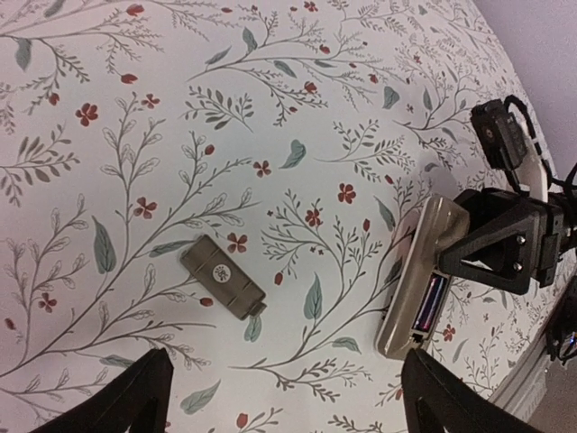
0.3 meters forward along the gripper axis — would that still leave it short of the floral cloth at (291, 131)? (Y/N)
N
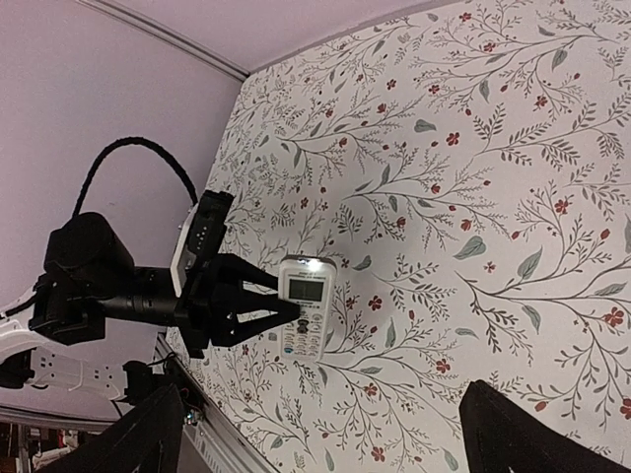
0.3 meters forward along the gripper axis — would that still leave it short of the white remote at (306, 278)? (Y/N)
N
